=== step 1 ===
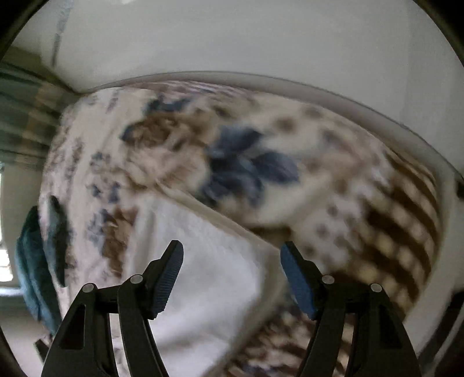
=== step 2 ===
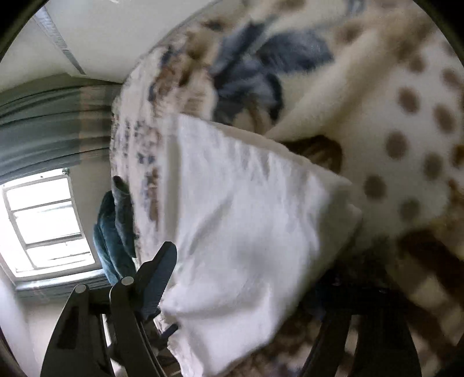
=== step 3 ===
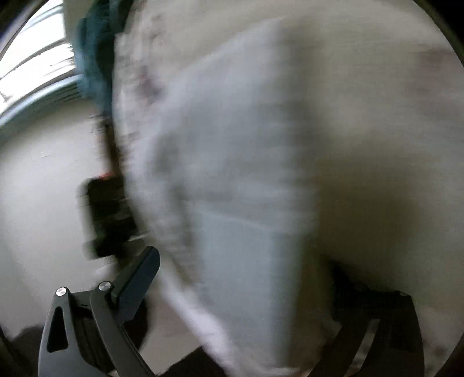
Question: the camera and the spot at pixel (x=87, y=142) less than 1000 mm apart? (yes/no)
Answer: No

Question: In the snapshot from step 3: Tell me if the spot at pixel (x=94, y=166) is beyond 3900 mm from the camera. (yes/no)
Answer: No

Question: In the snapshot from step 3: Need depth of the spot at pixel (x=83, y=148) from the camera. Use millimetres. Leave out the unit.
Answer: 1839

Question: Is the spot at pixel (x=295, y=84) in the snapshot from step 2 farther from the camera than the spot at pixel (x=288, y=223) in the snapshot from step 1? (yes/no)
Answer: No

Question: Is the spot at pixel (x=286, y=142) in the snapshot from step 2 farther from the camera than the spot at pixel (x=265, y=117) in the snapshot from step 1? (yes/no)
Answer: No

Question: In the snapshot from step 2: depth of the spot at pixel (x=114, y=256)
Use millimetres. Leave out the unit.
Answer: 1134

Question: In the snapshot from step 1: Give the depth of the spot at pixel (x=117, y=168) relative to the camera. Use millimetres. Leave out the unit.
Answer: 317

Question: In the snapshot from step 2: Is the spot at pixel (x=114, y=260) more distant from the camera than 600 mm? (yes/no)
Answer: Yes

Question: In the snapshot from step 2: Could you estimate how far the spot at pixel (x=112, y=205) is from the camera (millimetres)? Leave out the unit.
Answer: 1474

